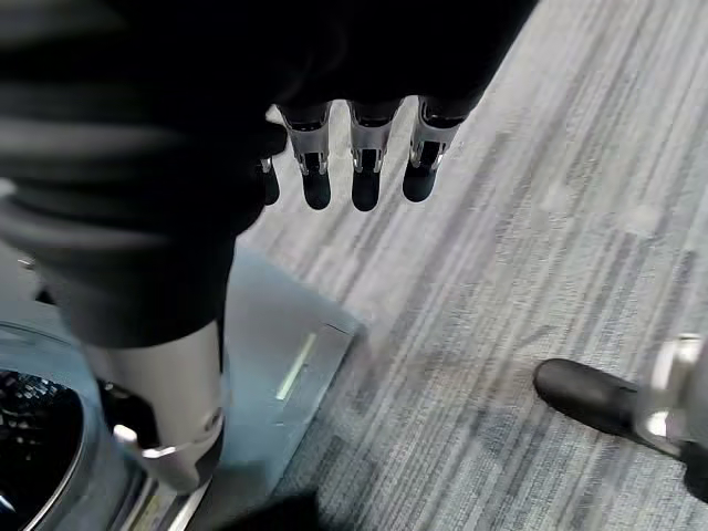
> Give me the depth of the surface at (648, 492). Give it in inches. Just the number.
16.7
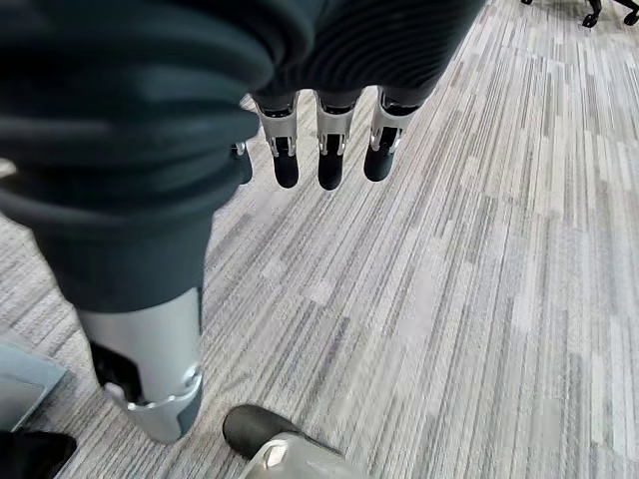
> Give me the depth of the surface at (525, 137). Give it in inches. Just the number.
34.9
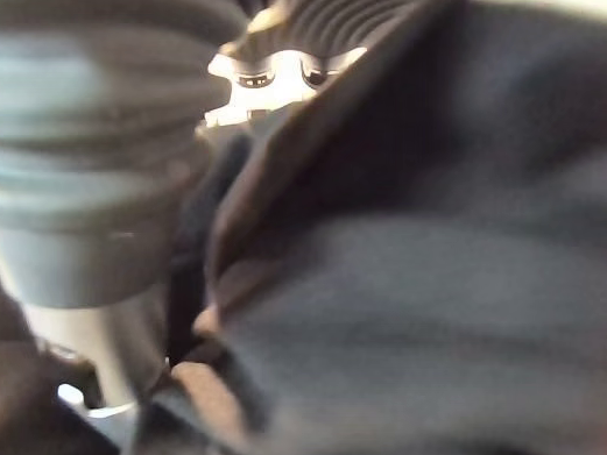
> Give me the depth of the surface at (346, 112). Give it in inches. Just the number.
3.5
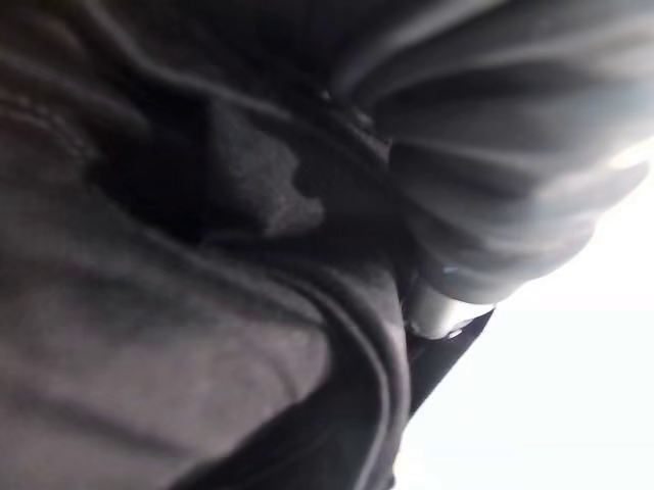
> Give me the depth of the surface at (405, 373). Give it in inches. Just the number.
2.9
